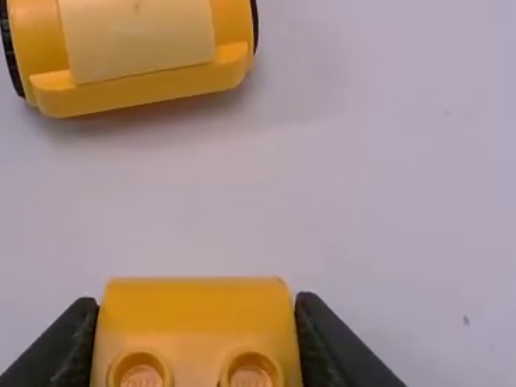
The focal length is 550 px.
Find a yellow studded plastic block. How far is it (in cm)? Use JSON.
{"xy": [195, 376], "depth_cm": 8.1}
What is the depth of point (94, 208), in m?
0.127
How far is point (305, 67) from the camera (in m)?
0.157
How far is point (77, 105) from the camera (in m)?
0.129
